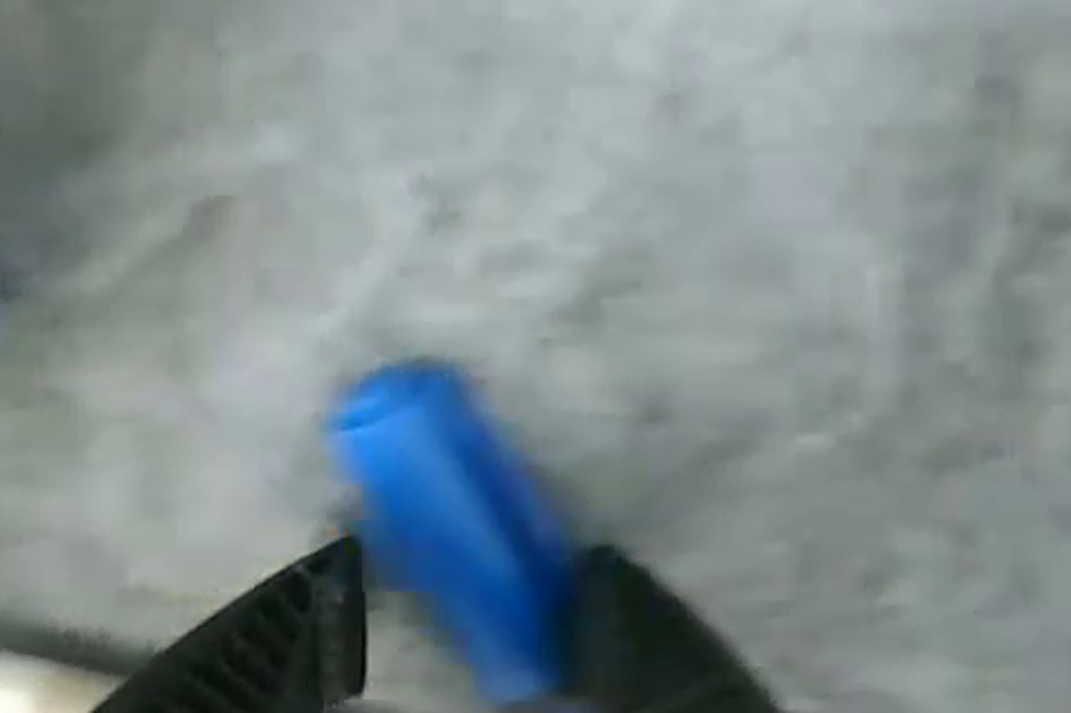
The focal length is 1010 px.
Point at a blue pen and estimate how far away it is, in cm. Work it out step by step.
Location: (448, 493)
Edge pixels: (445, 623), (565, 536)
Apparent size = √((565 − 445)² + (623 − 536)²) = 148 px
Physical size ≈ 1.7 cm
Depth = focal length × physical size ÷ apparent size = 1010 × 1.7 ÷ 148 = 11.6 cm
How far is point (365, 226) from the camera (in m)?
0.10
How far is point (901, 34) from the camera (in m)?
0.10
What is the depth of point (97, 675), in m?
0.12
